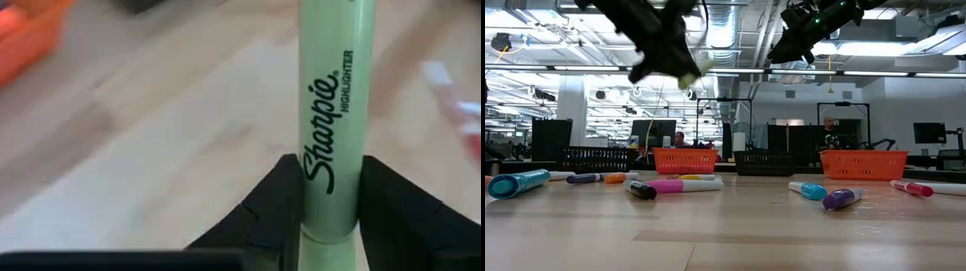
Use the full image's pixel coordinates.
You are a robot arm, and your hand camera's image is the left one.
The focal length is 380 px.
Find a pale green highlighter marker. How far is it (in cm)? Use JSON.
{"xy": [328, 71], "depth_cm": 8.4}
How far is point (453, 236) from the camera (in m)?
0.06
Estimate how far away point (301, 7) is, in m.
0.08
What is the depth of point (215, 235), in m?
0.06
